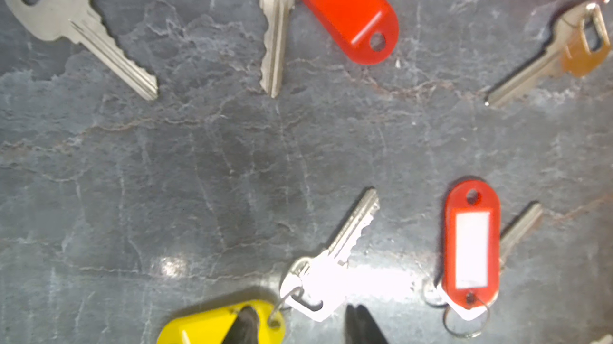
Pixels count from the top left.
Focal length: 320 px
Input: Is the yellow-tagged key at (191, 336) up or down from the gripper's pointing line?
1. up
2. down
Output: 2. down
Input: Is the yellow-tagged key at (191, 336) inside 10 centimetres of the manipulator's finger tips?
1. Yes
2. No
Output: 1. Yes
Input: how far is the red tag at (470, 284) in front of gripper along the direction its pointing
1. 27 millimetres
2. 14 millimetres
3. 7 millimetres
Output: 1. 27 millimetres
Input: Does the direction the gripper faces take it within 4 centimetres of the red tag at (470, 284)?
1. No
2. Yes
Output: 1. No
